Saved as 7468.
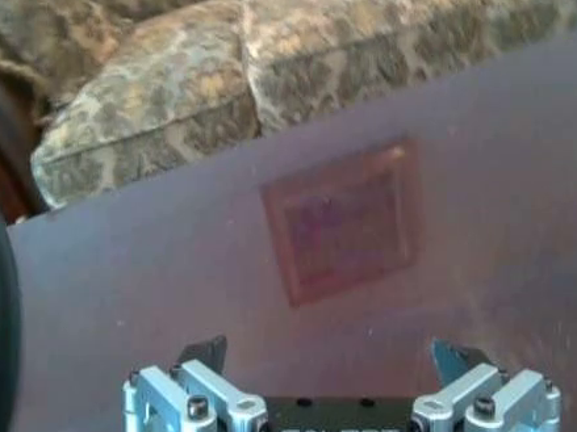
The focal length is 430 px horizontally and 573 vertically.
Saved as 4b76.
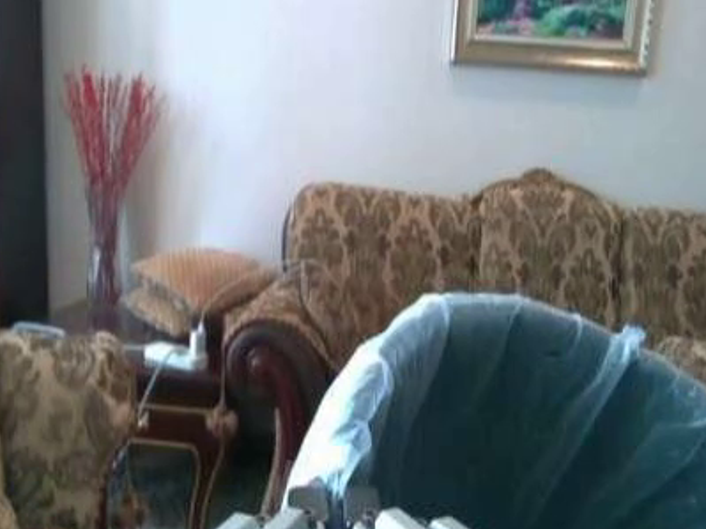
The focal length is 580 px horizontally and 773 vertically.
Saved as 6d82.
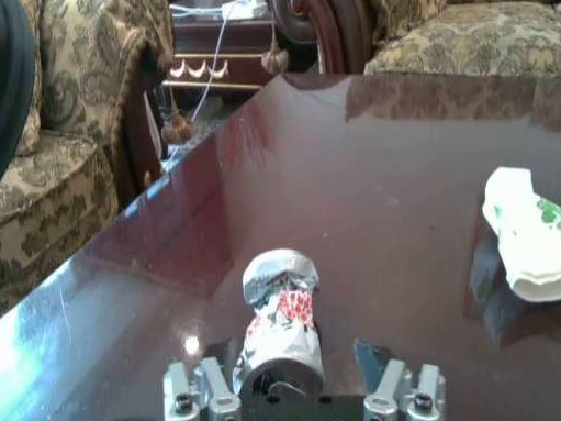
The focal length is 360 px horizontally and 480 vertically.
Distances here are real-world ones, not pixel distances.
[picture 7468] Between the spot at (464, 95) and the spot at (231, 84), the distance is 57.1 centimeters.
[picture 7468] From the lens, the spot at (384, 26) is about 96.4 centimeters away.
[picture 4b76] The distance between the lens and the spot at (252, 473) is 183.9 centimeters.
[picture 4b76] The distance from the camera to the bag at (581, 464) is 27.8 centimeters.
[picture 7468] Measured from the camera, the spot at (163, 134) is 99.0 centimeters away.
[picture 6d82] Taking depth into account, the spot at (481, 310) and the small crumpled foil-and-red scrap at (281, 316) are 16.0 centimeters apart.
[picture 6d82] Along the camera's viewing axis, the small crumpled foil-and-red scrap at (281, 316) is 21.8 centimeters out.
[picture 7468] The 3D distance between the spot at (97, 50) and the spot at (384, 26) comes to 78.6 centimeters.
